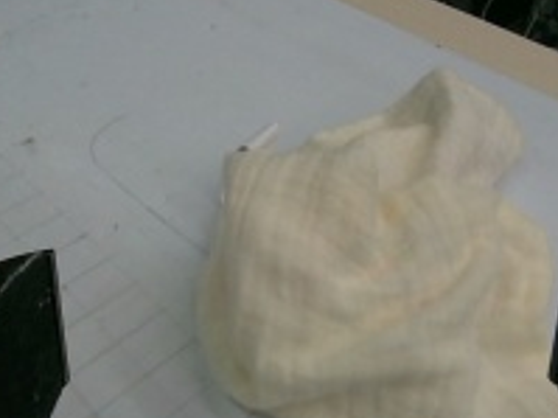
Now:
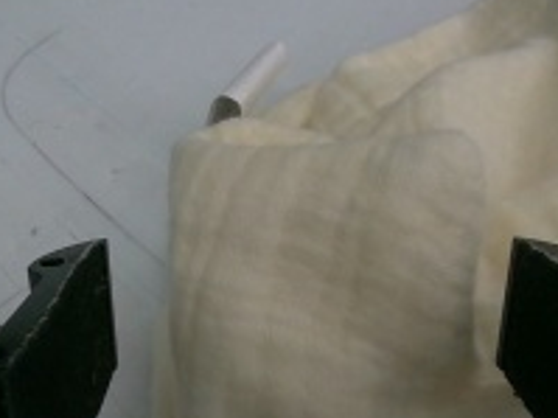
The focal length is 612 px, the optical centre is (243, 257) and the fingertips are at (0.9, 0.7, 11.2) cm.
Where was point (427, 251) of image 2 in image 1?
[351, 196]
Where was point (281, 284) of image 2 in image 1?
[281, 210]
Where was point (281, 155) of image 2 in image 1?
[282, 156]
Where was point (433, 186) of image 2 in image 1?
[353, 167]
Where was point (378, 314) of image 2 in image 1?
[327, 226]
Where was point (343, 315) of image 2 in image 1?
[311, 225]
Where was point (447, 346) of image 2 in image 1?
[359, 245]
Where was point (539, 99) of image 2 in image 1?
[417, 150]
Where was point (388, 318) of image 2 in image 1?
[331, 228]
